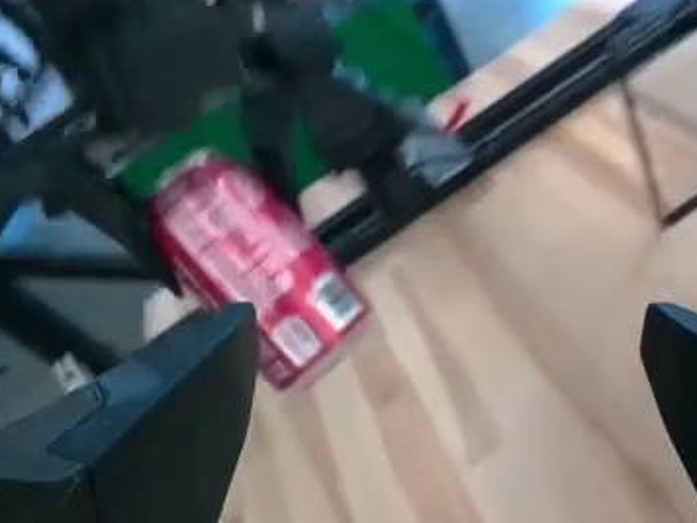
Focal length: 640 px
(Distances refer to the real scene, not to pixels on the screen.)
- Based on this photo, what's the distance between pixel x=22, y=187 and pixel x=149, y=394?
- About 22.5 cm.
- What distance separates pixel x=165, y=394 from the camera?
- Maybe 7.6 cm.
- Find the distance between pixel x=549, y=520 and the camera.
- About 40.6 cm.
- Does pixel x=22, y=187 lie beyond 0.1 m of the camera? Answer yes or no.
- Yes
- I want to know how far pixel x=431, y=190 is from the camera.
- That's 67.1 cm.
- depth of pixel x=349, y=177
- The depth is 80.4 cm.
